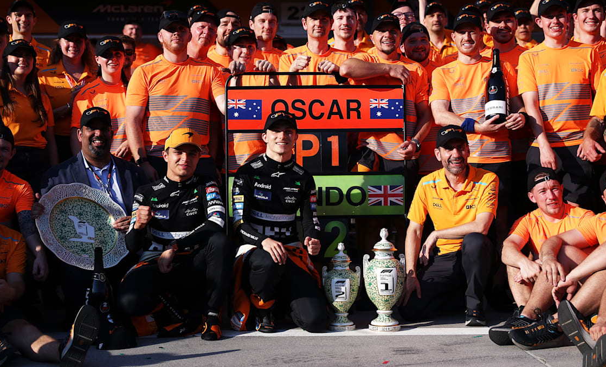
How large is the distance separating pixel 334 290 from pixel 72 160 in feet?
7.65

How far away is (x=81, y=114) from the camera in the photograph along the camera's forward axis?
6.51m

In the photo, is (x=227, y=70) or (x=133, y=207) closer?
(x=133, y=207)

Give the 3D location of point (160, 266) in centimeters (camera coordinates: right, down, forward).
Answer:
(-100, 59, 527)

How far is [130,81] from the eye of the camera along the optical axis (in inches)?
251

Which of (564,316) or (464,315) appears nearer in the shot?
(564,316)

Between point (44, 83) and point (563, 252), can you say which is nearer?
point (563, 252)

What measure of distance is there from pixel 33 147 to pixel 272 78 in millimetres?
2114

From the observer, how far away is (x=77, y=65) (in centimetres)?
709

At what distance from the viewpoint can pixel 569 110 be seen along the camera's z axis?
6209mm

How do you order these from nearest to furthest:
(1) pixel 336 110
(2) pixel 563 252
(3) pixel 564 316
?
(3) pixel 564 316
(2) pixel 563 252
(1) pixel 336 110

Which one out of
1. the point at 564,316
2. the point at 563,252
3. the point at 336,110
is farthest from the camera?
the point at 336,110

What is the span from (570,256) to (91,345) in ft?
11.0

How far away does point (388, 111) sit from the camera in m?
6.32

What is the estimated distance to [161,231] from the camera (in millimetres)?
5546

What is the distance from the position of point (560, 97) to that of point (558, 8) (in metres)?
0.79

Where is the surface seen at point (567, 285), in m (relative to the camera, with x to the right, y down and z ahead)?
(1.77, 0.68, 4.89)

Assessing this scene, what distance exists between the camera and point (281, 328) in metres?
5.62

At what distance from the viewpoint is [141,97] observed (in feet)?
20.8

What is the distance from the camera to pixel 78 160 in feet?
19.5

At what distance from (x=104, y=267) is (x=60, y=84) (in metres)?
2.23

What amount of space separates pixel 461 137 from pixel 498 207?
0.94 meters

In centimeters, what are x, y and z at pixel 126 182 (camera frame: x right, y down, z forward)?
(-140, 0, 592)
